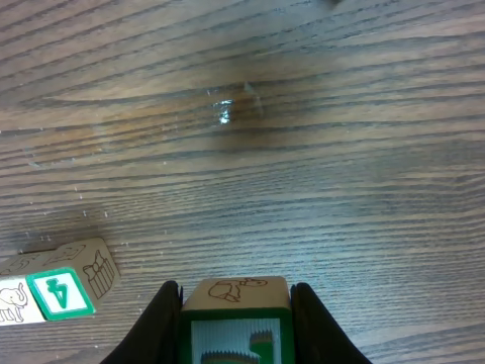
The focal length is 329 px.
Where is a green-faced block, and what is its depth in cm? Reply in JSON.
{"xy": [235, 323], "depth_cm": 7.6}
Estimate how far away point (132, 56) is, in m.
0.156
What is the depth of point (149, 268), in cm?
19.5
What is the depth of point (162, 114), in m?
0.164
